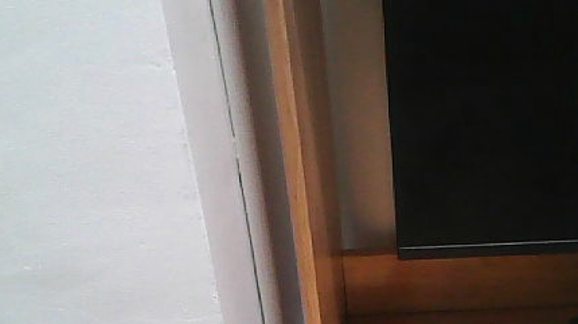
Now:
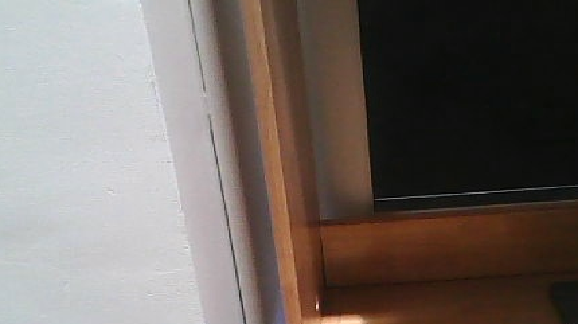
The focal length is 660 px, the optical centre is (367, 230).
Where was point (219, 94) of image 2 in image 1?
[247, 137]
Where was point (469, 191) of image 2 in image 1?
[493, 242]
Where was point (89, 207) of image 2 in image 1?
[122, 259]
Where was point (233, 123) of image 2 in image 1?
[260, 161]
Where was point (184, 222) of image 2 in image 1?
[213, 274]
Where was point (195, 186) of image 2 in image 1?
[224, 235]
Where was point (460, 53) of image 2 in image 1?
[486, 110]
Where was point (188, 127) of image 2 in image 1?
[218, 178]
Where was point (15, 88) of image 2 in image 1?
[52, 147]
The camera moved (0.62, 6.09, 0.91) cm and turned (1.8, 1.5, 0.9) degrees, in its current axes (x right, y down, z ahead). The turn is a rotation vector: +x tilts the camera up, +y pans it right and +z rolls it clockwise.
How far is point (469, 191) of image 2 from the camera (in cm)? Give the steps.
Match in image 1: (493, 242)
Lens distortion: small
Without the rotation = (493, 242) rotated by (-1.8, -1.5, -0.9) degrees = (476, 261)
Disparity in y = 261 - 191 = 70 px
Pixels from centre = 261 - 230 = 31 px
Depth = (focal length * move down - pixels from centre * move ahead) / disparity = (660 * 6.09 - 31 * 0.91) / 70 = (4019.4 - 28.21) / 70 = 3991.19 / 70 = 57.0 cm
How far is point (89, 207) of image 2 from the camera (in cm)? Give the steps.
Match in image 1: (122, 259)
Lens distortion: small
Without the rotation = (122, 259) rotated by (-1.8, -1.5, -0.9) degrees = (102, 284)
Disparity in y = 284 - 207 = 77 px
Pixels from centre = 284 - 230 = 54 px
Depth = (focal length * move down - pixels from centre * move ahead) / disparity = (660 * 6.09 - 54 * 0.91) / 77 = (4019.4 - 49.14) / 77 = 3970.26 / 77 = 51.6 cm
